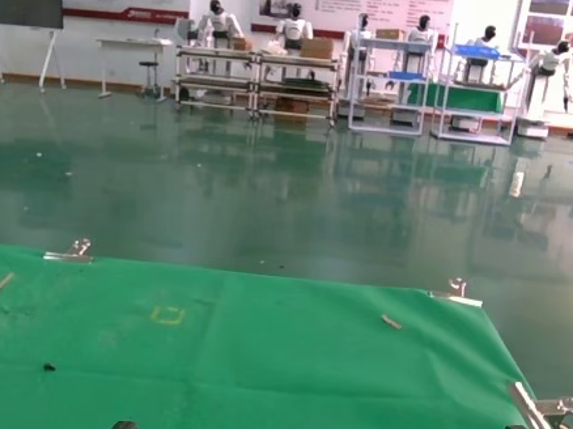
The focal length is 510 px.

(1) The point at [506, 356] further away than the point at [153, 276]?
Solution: Nope.
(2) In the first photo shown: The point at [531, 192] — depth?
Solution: 13.7 ft.
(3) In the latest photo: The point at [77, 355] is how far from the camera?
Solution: 1.8 ft.
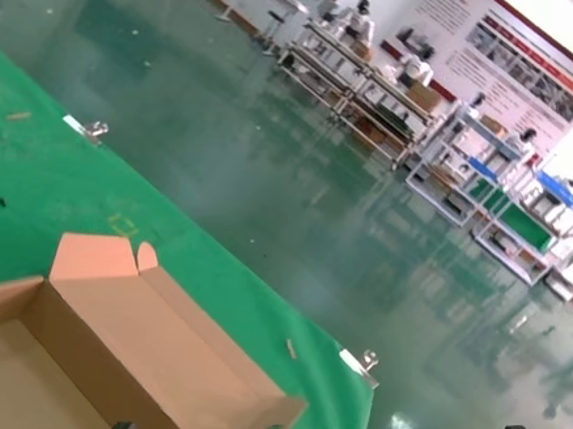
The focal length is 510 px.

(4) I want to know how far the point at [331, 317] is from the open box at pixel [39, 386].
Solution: 7.6 ft.
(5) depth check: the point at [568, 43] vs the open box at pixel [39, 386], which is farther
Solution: The point at [568, 43].
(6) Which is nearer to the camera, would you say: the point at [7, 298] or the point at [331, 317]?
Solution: The point at [7, 298].
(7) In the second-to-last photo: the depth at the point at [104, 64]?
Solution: 21.9 ft.
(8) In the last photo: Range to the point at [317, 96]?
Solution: 20.8 ft.
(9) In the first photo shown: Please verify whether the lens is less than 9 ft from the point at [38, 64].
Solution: Nope.
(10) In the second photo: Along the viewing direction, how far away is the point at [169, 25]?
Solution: 17.4 ft.
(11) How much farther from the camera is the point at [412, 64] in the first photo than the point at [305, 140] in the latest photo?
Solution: 3.3 ft.
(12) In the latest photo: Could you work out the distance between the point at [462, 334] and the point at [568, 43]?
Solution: 13.6 ft.
